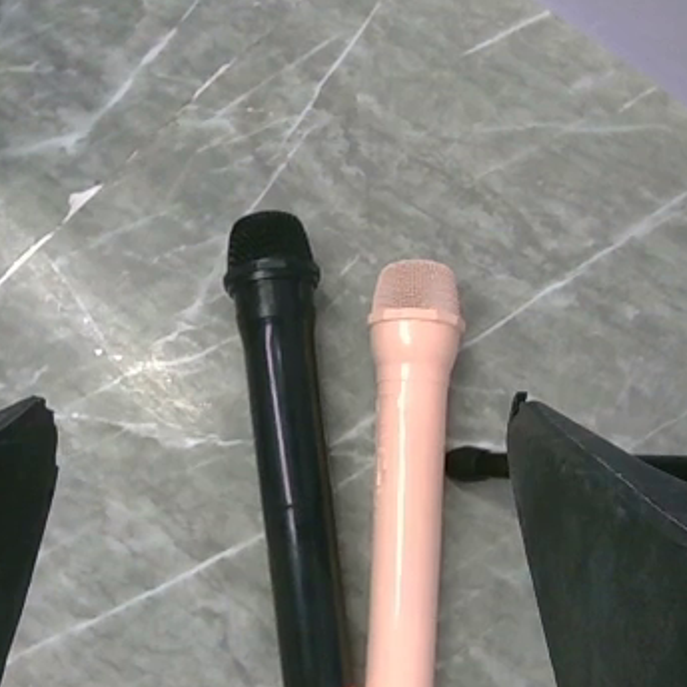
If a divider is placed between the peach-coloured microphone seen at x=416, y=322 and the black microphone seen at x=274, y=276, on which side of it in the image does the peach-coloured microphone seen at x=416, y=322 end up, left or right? right
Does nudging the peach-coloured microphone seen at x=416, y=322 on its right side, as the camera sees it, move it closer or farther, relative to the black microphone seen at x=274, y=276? closer
